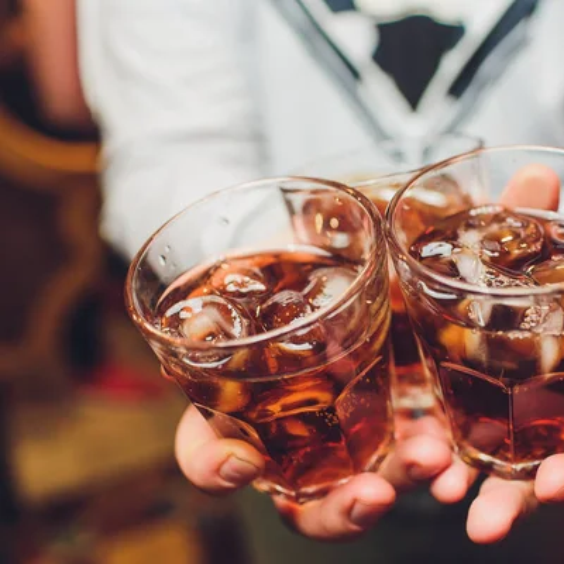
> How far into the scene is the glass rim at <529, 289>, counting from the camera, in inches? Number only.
13.5
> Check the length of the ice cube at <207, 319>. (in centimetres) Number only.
2.9
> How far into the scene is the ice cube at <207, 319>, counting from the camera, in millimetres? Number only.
367
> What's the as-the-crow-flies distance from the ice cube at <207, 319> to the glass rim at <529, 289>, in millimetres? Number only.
104
